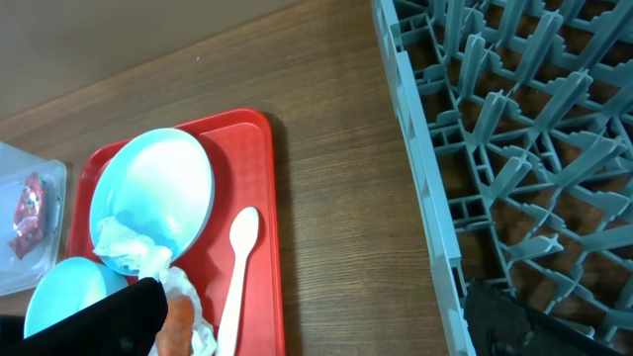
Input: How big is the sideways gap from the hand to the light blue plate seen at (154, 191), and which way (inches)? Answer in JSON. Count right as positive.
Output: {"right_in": -8.1}
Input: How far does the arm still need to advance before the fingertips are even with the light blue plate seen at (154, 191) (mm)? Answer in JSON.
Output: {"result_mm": 294}
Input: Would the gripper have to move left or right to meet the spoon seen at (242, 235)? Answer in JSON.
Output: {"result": "left"}
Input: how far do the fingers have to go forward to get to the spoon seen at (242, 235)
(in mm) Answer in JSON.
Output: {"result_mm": 217}
